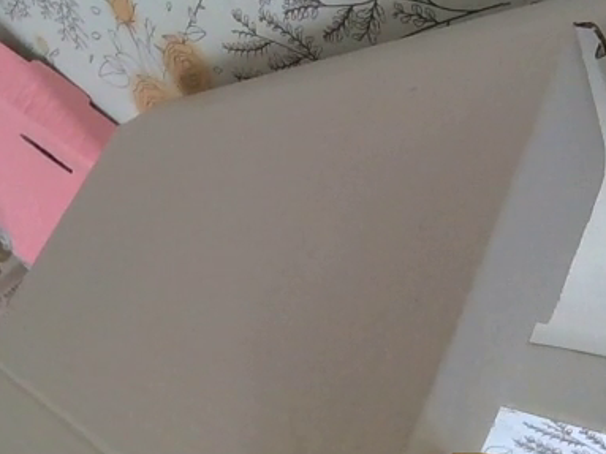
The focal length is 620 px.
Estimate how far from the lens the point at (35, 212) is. 45.1 cm
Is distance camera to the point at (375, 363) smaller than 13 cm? yes
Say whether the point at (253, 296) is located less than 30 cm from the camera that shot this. yes
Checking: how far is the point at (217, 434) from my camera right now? 11.2 cm
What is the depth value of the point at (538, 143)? 10.6 cm
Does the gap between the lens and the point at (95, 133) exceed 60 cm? no
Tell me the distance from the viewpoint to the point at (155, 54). 26.6 cm
